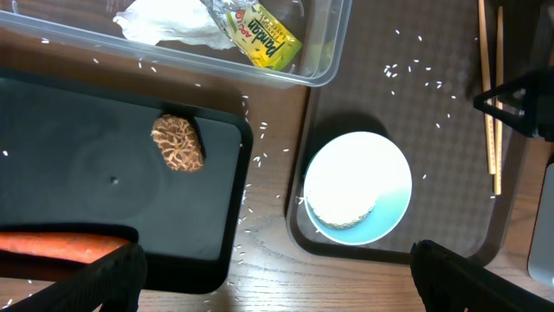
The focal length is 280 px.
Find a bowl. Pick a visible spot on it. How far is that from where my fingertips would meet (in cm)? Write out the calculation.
Where the fingertips would meet: at (276, 255), depth ≈ 9.5 cm
Bowl: at (358, 165), depth ≈ 32.3 cm
Forward = object depth - fingertip depth = 32.3 - 9.5 = 22.8 cm
Right of the fingertips ≈ 9.2 cm
Down from the fingertips ≈ -2.4 cm
Distance = sqrt(forward^2 + right^2 + down^2) = sqrt(22.8^2 + 9.2^2 + (-2.4)^2) = 24.7 cm
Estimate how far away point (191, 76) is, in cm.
30.1
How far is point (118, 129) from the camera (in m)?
0.291
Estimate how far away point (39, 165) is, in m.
0.282
